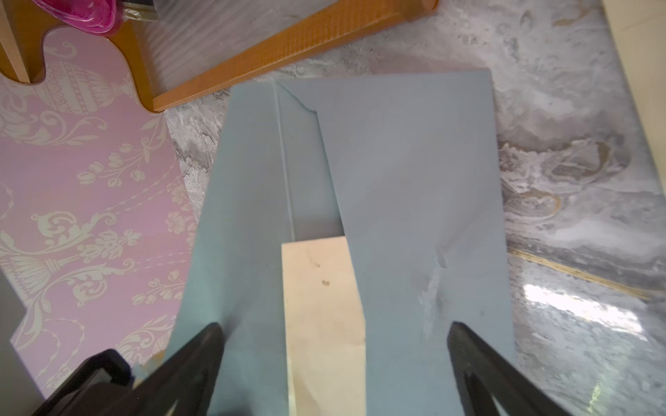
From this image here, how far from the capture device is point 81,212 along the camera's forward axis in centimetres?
44.3

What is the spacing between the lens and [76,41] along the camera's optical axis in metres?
0.408

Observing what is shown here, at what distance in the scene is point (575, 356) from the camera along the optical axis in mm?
135

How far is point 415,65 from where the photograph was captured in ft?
0.473

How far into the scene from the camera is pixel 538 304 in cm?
13.9

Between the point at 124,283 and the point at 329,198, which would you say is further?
the point at 124,283

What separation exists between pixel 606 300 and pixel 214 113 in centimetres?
40.8

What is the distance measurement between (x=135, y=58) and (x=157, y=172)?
21.9 centimetres

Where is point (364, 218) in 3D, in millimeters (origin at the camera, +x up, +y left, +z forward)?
(-7, -16, 122)

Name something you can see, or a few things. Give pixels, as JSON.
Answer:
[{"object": "grey envelope", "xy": [415, 197]}]

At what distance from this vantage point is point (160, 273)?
1.818 ft

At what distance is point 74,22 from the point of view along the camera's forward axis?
0.270 m

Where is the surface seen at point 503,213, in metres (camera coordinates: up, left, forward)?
(-0.005, -0.097, 0.133)

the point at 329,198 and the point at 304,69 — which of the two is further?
the point at 304,69

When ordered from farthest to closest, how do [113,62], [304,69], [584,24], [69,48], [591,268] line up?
[113,62] > [69,48] > [304,69] > [591,268] > [584,24]

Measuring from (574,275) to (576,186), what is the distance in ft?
0.150

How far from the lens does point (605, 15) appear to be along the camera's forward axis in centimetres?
9.4

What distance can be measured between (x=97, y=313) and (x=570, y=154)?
0.741 metres
